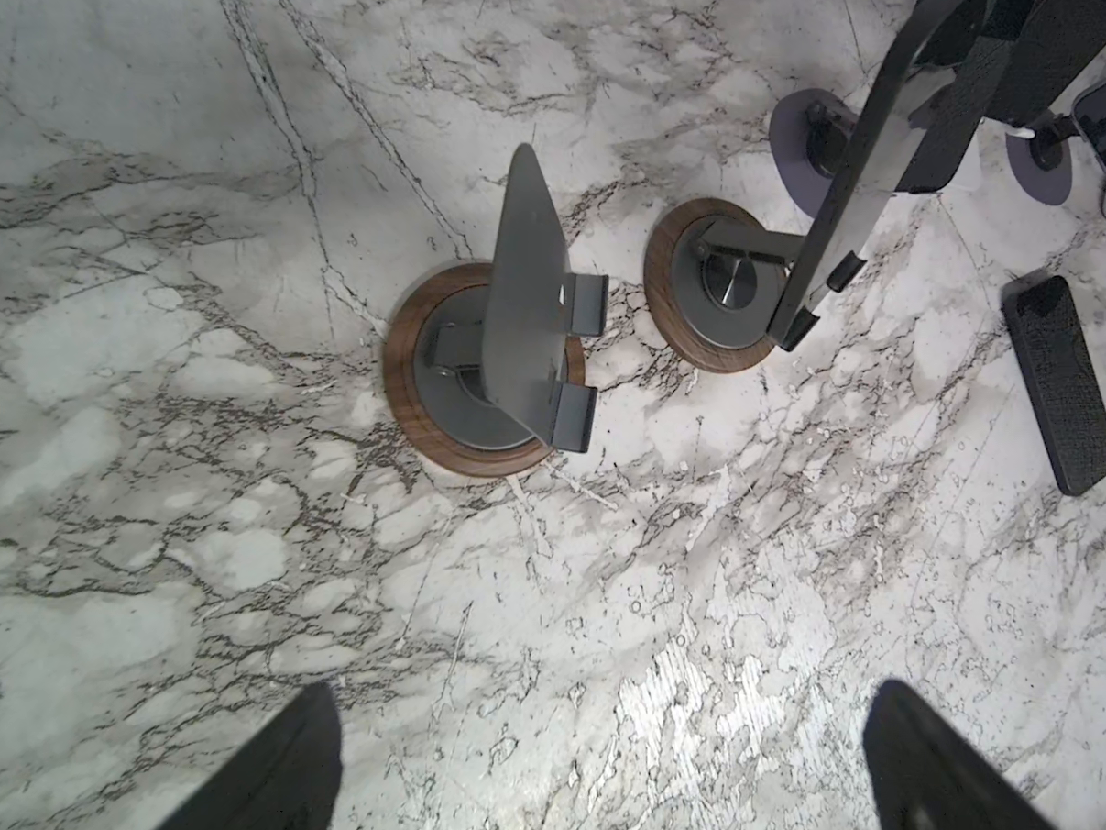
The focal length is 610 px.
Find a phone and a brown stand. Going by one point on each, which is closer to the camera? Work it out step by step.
Phone: at (1042, 316), depth ≈ 45.1 cm
Brown stand: at (474, 461), depth ≈ 27.6 cm
Depths: 27.6 < 45.1
Answer: brown stand
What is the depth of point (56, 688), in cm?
21.3
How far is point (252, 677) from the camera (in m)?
0.237
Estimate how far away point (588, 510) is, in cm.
30.1
